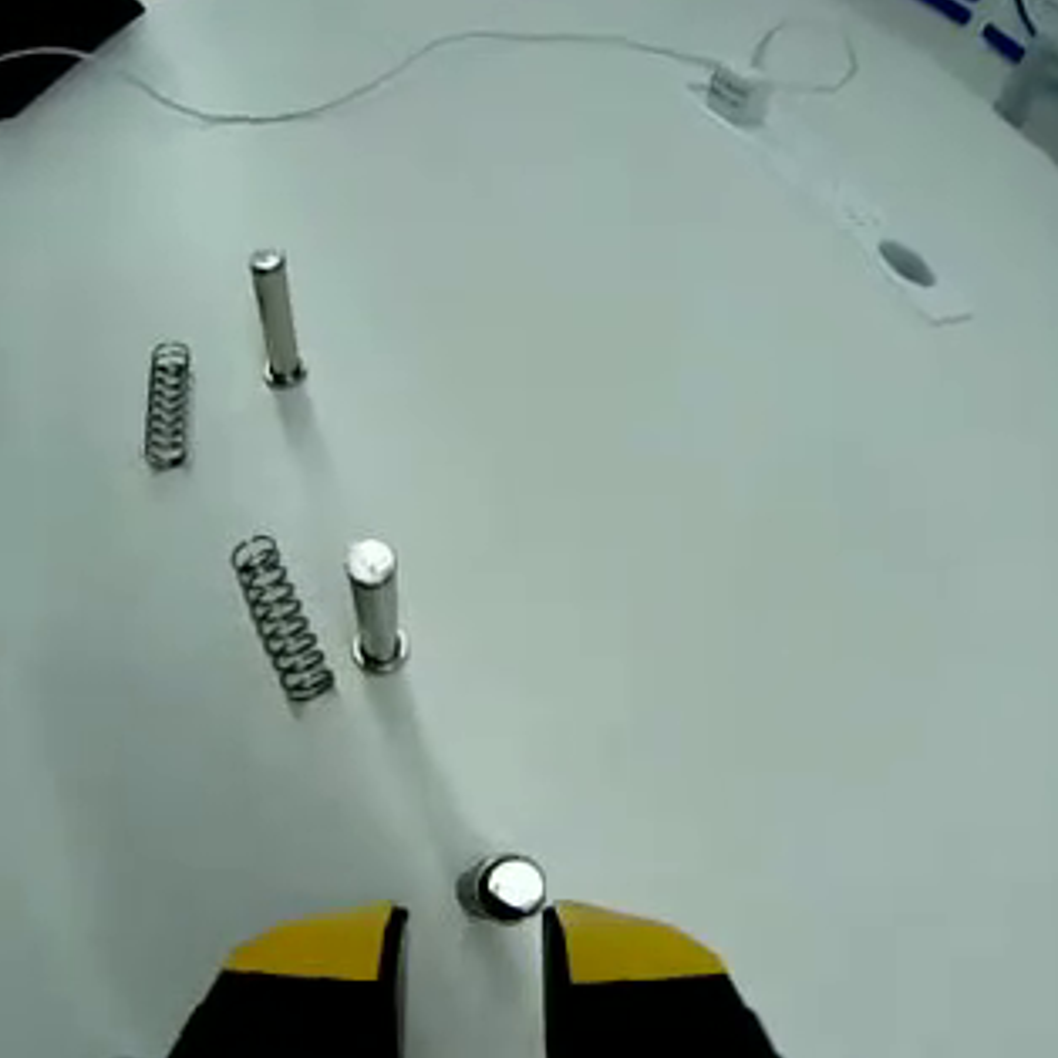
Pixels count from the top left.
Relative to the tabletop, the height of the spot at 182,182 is 0 cm.
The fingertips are 7 cm off the tabletop.
